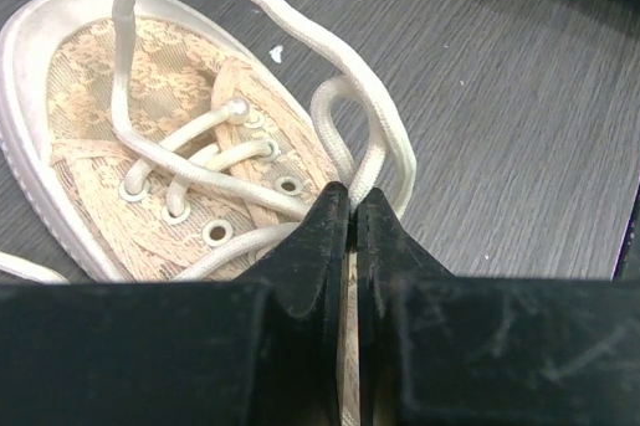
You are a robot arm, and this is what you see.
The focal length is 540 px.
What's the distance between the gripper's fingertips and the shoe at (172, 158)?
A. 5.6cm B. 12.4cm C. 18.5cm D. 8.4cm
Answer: A
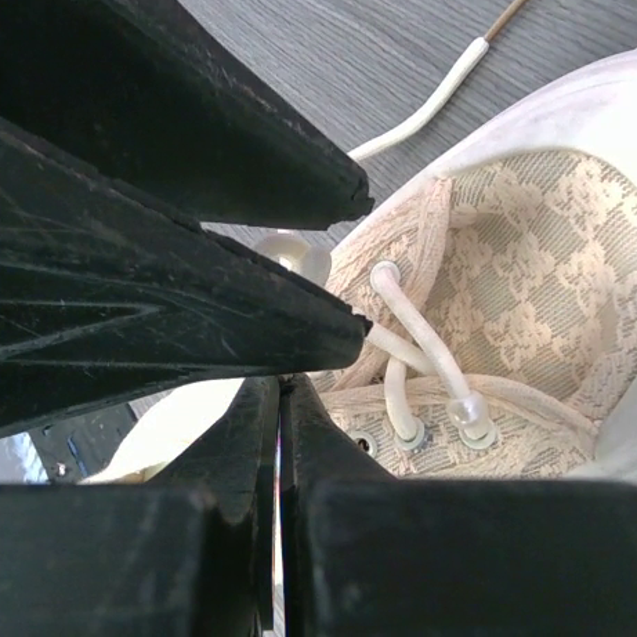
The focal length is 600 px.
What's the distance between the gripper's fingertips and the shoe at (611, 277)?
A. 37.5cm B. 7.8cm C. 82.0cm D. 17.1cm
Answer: B
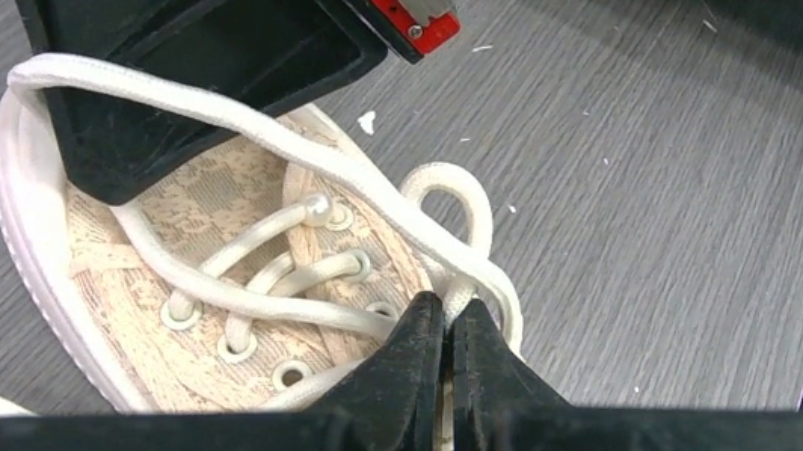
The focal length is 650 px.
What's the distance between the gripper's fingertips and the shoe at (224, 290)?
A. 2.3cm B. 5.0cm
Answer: B
